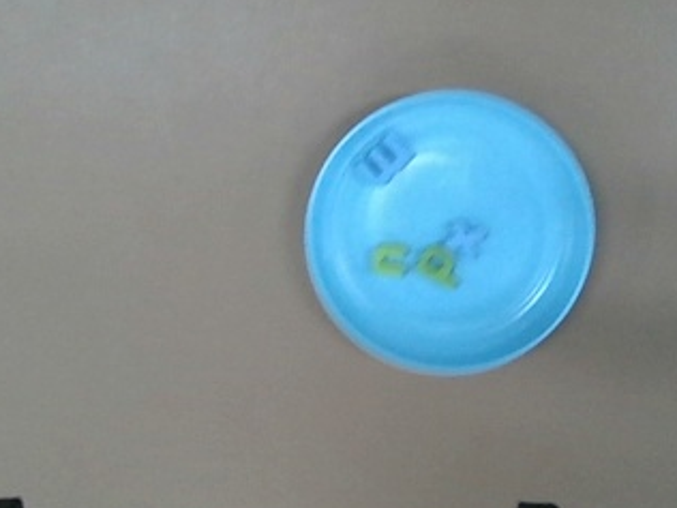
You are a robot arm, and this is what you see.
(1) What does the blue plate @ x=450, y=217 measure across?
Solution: About 200 millimetres
